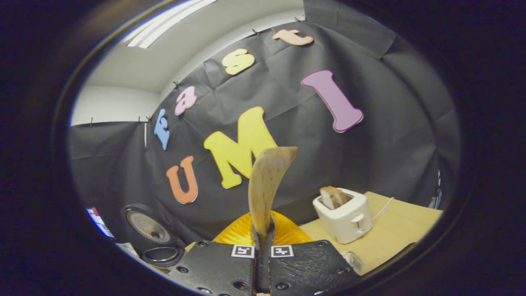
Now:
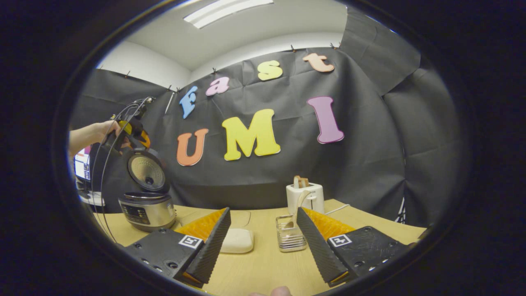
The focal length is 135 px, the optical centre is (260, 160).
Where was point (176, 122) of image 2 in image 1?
[158, 157]
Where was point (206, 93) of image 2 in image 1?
[175, 112]
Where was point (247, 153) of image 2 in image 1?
[248, 174]
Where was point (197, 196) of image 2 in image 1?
[213, 234]
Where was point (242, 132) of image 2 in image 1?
[231, 149]
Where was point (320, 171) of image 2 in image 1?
[347, 166]
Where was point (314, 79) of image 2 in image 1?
[297, 56]
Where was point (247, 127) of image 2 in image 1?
[235, 140]
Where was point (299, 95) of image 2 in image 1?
[286, 78]
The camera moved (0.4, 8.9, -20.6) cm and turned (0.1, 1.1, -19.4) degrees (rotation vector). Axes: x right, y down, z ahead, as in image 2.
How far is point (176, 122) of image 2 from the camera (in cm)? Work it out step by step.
Same point in image 1: (158, 157)
Lens distortion: too large to triangulate
Depth by eye: about 108.2 cm
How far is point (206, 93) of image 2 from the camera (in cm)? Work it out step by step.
Same point in image 1: (175, 112)
Lens distortion: too large to triangulate
Depth by eye: about 102.5 cm
